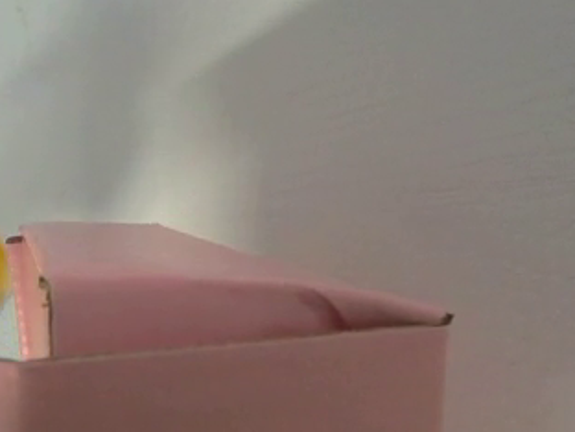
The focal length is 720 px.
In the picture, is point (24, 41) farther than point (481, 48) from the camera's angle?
Yes

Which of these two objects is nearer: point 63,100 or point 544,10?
point 544,10

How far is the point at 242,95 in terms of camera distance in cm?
22.9

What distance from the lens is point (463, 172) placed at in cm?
15.9

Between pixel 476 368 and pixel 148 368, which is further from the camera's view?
pixel 476 368

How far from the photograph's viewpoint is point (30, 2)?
41.4 cm

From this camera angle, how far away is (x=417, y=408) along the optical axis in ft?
0.21

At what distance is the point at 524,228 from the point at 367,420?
0.09 m

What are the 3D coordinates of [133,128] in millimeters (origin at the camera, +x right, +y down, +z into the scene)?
(-63, -36, 296)

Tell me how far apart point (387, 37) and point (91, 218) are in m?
0.20

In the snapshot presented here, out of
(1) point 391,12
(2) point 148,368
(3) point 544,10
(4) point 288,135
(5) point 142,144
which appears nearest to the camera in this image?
(2) point 148,368

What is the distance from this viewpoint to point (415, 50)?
0.561 feet

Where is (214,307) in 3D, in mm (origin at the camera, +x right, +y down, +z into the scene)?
(-6, 8, 60)

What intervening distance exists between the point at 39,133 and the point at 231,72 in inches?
8.01

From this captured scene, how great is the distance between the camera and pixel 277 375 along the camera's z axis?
0.06 metres

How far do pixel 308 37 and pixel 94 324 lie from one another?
158mm

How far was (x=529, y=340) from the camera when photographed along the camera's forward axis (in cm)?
14.4

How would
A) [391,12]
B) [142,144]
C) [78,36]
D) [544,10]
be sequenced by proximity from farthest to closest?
[78,36] > [142,144] > [391,12] > [544,10]

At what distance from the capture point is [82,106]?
344mm

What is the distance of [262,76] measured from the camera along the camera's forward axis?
221mm

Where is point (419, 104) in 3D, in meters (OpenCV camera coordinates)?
(0.029, -0.025, 0.169)

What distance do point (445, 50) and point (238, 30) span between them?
8.7 centimetres
